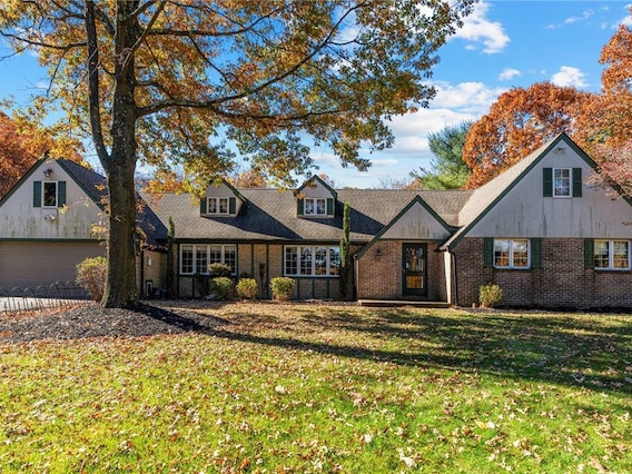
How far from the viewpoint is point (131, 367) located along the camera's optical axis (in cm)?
700

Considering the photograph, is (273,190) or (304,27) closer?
(304,27)

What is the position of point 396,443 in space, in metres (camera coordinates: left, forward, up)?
(-0.83, 4.57, -2.13)

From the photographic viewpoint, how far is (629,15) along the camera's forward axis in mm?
17920

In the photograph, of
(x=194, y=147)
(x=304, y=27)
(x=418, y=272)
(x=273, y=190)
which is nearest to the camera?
(x=304, y=27)

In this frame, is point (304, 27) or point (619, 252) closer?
point (304, 27)

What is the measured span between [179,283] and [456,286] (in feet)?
38.6

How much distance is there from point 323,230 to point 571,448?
52.3ft

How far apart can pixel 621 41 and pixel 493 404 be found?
19.5 m

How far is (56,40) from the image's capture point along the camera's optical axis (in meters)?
13.4

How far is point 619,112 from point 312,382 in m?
19.6

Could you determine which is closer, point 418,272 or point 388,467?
point 388,467

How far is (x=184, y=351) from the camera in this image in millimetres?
8125

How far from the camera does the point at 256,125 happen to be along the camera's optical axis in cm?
1298

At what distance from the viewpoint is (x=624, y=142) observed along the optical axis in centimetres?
1820

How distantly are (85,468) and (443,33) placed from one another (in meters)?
10.5

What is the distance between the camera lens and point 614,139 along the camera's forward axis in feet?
63.9

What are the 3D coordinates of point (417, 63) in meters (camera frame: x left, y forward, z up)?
(-2.48, 10.78, 4.21)

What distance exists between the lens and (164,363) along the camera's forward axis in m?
7.27

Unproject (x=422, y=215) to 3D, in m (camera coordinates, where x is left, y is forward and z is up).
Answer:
(-4.23, 17.66, 0.86)

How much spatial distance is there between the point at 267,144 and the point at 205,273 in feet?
27.8

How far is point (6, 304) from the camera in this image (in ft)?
48.9

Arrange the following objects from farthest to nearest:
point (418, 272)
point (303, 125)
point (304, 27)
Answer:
point (418, 272), point (303, 125), point (304, 27)
